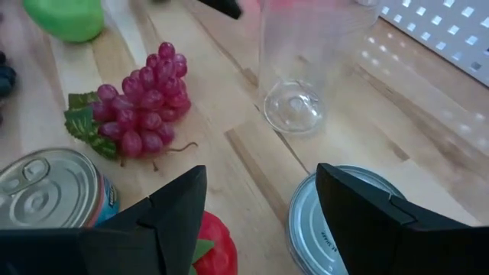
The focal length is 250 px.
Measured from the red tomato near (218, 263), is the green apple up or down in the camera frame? Up.
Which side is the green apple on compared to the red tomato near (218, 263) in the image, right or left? Left.
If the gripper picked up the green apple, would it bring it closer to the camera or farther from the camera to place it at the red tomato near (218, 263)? Closer.
